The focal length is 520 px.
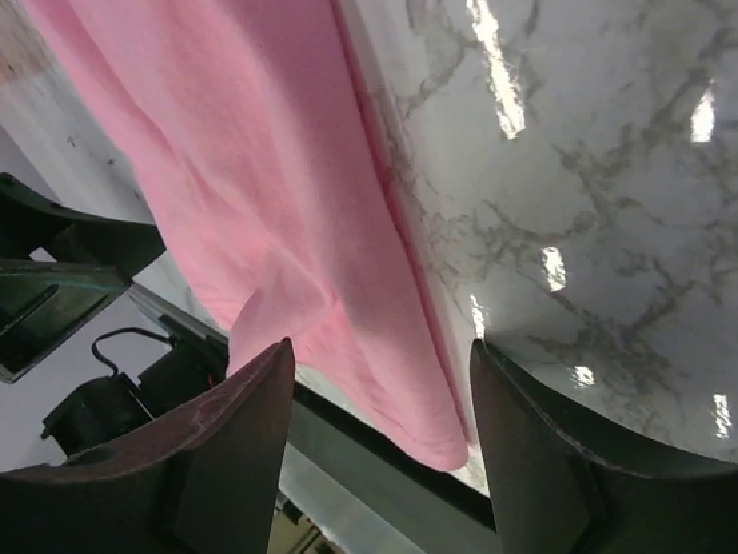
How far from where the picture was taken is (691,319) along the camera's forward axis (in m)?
0.09

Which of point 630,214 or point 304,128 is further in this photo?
point 304,128

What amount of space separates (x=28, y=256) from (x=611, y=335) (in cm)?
35.8

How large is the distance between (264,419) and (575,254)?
7.3cm

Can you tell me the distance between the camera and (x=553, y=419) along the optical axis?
0.09 m

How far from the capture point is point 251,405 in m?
0.10

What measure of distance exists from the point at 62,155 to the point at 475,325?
449 millimetres

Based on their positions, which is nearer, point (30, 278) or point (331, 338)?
point (331, 338)

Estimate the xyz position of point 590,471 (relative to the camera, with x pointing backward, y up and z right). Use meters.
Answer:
(-0.063, -0.024, 0.027)

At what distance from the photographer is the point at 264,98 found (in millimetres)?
114

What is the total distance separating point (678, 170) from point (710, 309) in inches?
1.04

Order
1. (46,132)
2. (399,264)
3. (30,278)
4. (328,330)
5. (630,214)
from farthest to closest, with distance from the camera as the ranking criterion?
(46,132) > (30,278) > (328,330) > (399,264) > (630,214)

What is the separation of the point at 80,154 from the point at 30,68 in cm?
6.9

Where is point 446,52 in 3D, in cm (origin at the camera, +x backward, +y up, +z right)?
(-9.2, 4.0, 1.4)

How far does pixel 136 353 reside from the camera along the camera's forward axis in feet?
2.72

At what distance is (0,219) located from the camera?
335mm

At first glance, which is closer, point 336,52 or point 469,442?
point 336,52

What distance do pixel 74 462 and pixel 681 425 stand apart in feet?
0.37

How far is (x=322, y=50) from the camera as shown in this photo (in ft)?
0.35

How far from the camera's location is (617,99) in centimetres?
7.5

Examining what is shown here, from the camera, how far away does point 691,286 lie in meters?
0.09

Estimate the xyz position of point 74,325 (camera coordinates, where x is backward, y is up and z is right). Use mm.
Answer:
(-289, -26, -161)

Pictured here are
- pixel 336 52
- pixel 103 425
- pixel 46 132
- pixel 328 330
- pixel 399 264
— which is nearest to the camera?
pixel 336 52
